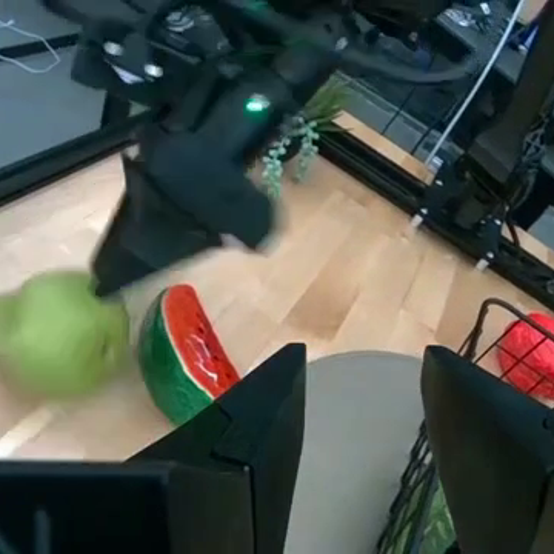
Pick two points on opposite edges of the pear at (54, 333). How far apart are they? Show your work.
True size ~ 8.2 cm
Opposite edges: (28, 278), (84, 395)
Apparent size = sqrt((84 - 28)**2 + (395 - 278)**2) = 130 px
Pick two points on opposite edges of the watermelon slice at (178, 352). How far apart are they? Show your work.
True size ~ 6.6 cm
Opposite edges: (141, 372), (215, 334)
Apparent size = sqrt((215 - 141)**2 + (372 - 334)**2) = 83 px
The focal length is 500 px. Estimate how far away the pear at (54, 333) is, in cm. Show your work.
Distance = focal length * true size / apparent size = 500 * 8.2 / 130 = 31.5 cm
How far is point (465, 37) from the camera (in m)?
1.04
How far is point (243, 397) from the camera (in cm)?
7.7
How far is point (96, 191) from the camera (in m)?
0.48
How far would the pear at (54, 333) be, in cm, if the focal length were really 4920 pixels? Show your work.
Distance = focal length * true size / apparent size = 4920 * 8.2 / 130 = 310.3 cm
